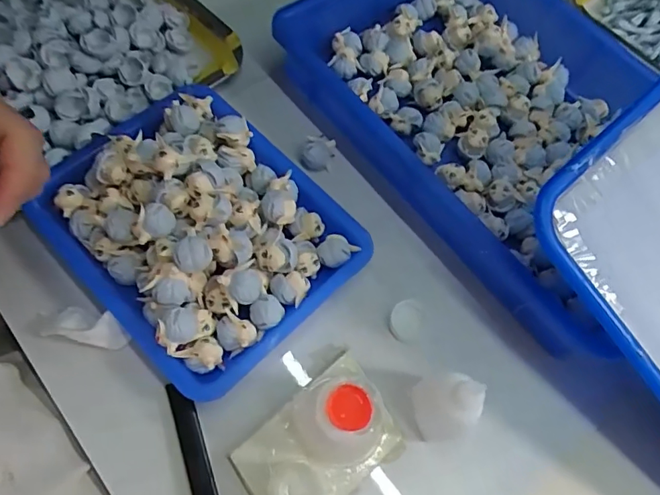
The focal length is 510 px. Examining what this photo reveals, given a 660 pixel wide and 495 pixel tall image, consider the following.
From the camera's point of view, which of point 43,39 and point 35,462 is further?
point 43,39

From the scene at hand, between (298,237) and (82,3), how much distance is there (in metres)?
0.274

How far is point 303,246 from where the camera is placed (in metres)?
0.376

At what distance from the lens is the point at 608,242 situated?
322 millimetres

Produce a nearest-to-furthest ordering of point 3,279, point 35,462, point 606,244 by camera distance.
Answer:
point 35,462 < point 606,244 < point 3,279

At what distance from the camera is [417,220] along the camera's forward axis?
417 mm

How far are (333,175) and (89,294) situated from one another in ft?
0.700

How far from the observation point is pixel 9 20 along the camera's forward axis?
406 mm

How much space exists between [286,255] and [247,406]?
0.350 feet

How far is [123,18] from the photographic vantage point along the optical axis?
430 millimetres

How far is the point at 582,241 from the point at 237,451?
25.6 centimetres

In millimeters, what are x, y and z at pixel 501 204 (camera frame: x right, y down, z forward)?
(141, -35, 417)

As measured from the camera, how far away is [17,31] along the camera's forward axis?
39.4 cm

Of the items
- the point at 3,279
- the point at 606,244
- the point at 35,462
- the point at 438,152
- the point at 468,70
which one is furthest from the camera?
the point at 468,70

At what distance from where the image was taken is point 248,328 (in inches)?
13.42

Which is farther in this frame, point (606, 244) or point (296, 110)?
point (296, 110)

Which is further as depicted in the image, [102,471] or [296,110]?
[296,110]

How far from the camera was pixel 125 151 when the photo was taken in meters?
0.362

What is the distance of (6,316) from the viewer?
35.5 cm

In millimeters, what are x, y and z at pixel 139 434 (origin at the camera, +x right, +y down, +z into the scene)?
(-126, 124, 336)

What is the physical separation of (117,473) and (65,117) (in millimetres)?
262

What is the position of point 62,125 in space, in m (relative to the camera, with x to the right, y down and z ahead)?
(-0.206, -0.094, 0.389)

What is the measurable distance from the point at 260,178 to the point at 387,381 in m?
0.181
